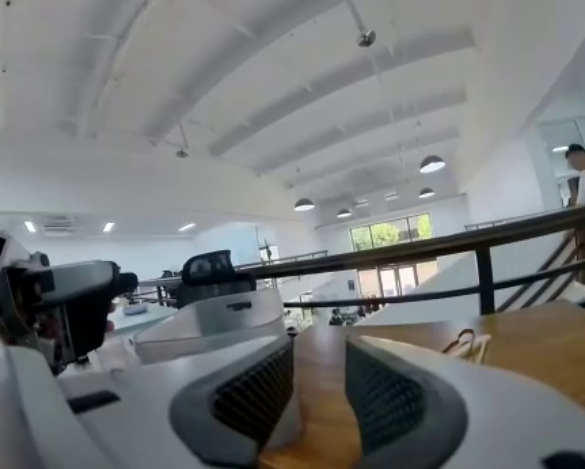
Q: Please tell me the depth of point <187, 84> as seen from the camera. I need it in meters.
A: 2.492 m
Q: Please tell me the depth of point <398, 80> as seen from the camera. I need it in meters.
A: 2.773 m
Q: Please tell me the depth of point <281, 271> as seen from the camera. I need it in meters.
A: 1.105 m
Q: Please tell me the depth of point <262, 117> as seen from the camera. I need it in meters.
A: 3.699 m
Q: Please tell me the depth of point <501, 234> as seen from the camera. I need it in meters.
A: 0.538 m
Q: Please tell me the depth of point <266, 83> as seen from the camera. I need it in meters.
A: 2.862 m
